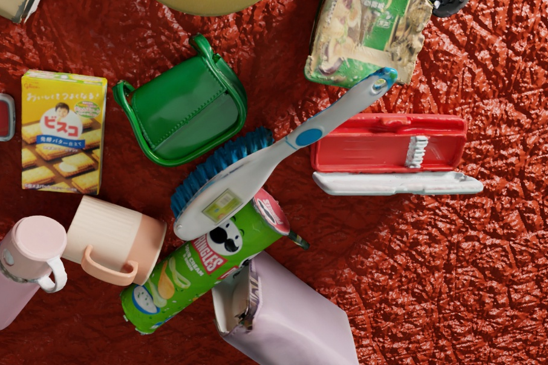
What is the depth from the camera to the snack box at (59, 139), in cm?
63.8
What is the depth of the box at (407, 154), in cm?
67.5
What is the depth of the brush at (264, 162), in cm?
61.3
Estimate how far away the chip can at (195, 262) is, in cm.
70.2
